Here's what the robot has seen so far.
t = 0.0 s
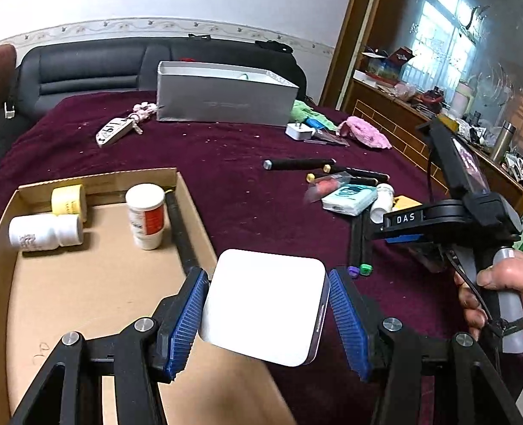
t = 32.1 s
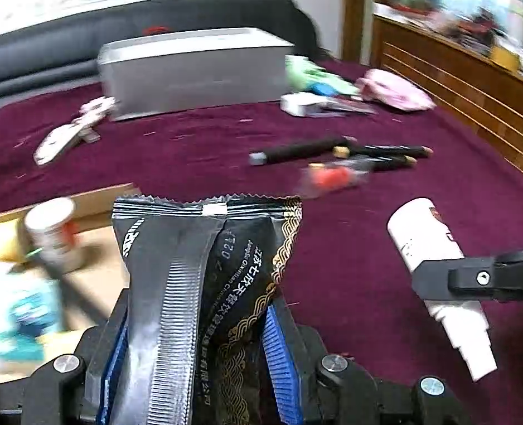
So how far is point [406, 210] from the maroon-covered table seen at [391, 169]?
roughly 25.9 cm

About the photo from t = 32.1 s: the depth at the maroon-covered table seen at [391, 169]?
roughly 41.3 cm

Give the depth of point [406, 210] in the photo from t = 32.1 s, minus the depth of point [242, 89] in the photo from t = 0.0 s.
-29.8 cm

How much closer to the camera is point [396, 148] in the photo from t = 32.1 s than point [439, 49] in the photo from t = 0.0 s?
58.8 cm

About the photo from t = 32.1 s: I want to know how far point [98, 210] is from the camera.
roughly 28.6 cm

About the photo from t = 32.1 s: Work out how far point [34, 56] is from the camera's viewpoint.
roughly 109.3 cm

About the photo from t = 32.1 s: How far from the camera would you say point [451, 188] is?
roughly 39.6 cm

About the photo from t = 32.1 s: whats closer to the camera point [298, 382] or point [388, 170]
point [298, 382]

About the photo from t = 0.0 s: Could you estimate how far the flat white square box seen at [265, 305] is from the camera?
roughly 10.2 cm

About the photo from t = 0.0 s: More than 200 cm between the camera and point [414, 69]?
no

